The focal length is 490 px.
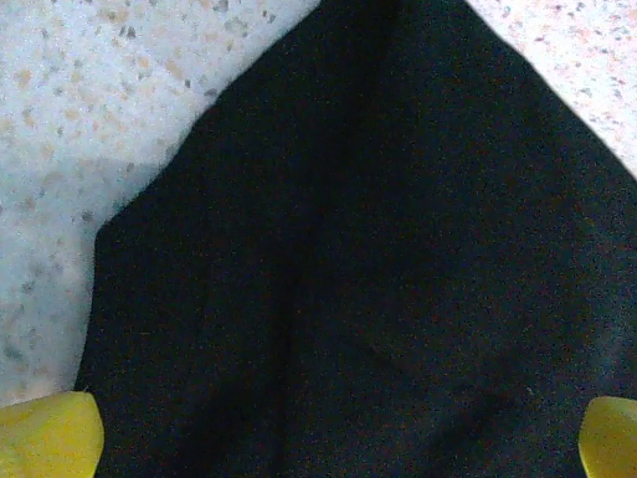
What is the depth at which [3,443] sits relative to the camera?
7.1cm

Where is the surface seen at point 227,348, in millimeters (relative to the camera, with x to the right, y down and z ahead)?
(-22, 27, 118)

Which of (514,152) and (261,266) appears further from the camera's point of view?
(514,152)

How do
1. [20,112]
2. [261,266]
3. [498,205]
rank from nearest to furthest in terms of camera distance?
[20,112]
[261,266]
[498,205]

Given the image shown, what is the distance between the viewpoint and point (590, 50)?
165mm

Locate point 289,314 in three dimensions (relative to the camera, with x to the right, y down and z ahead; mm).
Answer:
(-7, 19, 124)

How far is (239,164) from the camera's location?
11.7cm

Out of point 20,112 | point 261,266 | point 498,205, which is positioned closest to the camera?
point 20,112

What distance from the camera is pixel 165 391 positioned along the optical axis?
0.11 meters

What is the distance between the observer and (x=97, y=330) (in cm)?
10.6

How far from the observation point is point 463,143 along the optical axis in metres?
0.14

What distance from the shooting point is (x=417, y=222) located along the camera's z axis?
13.6 centimetres

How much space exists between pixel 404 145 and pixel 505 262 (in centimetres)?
5.0

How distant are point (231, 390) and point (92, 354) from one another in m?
0.03

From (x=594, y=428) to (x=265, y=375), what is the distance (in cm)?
7.3

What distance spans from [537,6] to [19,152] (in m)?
0.15

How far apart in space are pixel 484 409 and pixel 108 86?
136mm

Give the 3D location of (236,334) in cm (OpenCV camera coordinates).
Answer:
(-2.0, 2.3, 11.9)

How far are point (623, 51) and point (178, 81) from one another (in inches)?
6.28

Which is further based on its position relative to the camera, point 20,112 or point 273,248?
point 273,248

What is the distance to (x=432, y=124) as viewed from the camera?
0.445 ft

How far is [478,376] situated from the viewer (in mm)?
146

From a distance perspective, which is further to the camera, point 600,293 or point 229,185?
point 600,293
